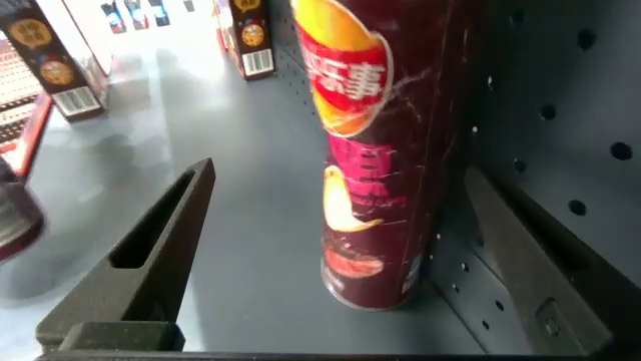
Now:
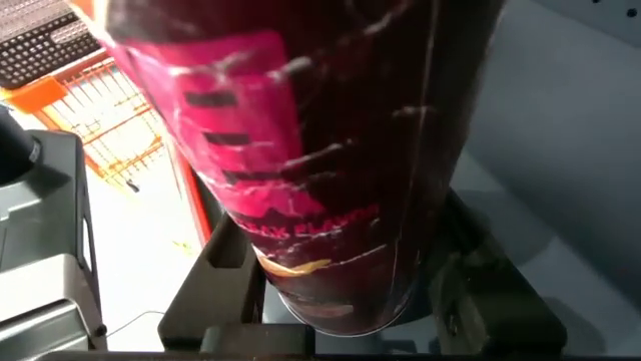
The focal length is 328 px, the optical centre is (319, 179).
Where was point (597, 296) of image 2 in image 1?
out of view
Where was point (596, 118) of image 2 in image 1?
[320, 323]
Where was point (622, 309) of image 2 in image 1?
out of view
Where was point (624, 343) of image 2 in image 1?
out of view
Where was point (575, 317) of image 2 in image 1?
out of view
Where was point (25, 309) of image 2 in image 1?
out of view
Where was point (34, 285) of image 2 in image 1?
out of view
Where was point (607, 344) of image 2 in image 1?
out of view
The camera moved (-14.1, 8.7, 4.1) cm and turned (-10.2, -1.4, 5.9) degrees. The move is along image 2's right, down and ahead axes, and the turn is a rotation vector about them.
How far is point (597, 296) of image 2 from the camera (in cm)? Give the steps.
Match in image 1: out of view, so can't triangulate
Depth ~ 13.4 cm
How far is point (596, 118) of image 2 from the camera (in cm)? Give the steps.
Match in image 1: (320, 323)
Lens distortion: small
Without the rotation = (320, 323) rotated by (10.2, 1.4, -5.9) degrees = (339, 257)
Disparity in x = 339 - 596 = -257 px
Pixels from centre = 339 - 319 = 20 px
Depth = (focal length * move right - pixels from centre * move ahead) / disparity = (328 * (-14.1) - 20 * 4.1) / (-257) = (-4624.8 - 82) / (-257) = -4706.8 / (-257) = 18.3 cm
